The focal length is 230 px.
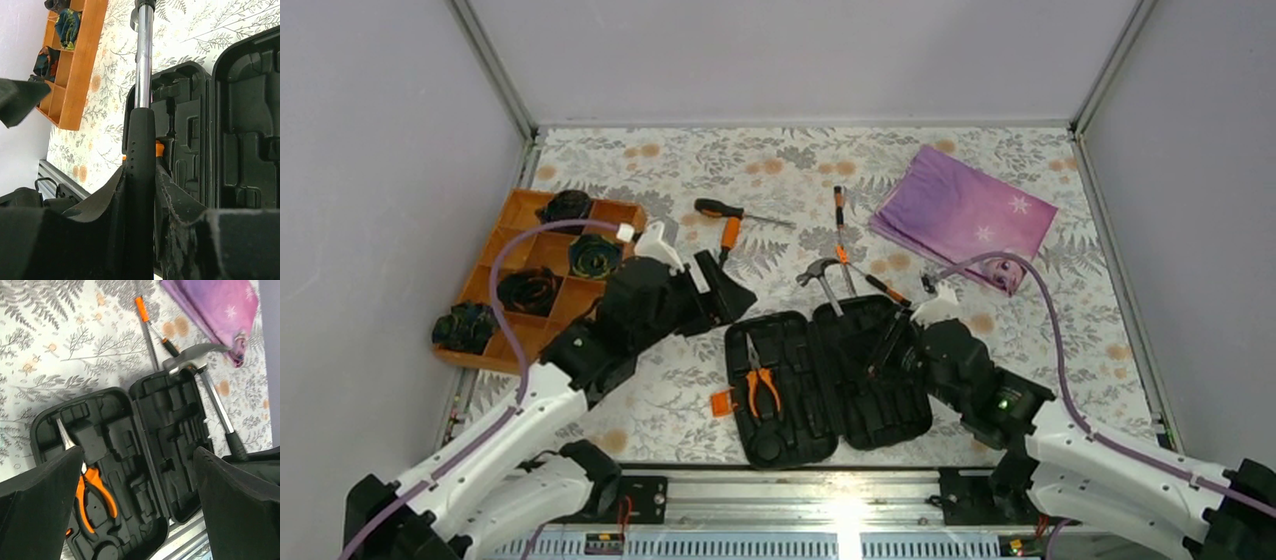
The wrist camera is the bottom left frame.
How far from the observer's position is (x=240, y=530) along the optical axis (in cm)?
7.9

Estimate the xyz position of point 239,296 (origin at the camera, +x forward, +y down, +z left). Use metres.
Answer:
(0.534, -0.293, -0.236)

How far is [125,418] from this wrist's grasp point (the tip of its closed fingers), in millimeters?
172

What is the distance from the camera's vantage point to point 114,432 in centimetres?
30.8

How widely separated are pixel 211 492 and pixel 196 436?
0.314 metres

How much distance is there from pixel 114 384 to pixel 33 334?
124 mm

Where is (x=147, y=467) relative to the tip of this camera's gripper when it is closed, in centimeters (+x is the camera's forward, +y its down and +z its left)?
(18.9, 5.0, -1.3)

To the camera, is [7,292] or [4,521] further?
[7,292]

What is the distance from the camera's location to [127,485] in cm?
33.7

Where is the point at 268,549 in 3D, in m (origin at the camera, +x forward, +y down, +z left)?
(0.065, 0.038, -0.038)

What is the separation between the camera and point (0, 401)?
0.821ft

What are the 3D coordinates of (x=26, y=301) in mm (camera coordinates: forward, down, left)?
(271, -142, 135)

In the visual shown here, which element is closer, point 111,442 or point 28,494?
point 28,494

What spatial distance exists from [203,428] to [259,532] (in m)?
0.364

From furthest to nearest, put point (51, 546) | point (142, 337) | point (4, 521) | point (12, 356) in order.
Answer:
point (142, 337) → point (12, 356) → point (51, 546) → point (4, 521)

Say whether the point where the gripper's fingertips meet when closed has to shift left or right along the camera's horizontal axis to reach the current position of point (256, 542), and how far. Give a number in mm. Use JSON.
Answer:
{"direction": "right", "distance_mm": 38}

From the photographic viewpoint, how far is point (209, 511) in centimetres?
11.5

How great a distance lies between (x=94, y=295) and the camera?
0.328 metres

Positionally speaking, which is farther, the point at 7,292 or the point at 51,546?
the point at 7,292

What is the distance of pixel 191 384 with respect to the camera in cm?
41.2

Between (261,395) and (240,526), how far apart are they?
0.663 metres

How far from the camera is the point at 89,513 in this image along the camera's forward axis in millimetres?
287

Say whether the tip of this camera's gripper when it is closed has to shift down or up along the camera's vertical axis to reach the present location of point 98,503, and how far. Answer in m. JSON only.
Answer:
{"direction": "down", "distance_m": 0.088}

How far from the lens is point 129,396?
1.040 ft

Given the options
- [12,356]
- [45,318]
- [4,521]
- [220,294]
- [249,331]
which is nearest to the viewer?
[4,521]

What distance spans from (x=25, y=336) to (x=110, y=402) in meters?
0.133

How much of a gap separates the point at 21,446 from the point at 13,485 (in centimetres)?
19.8
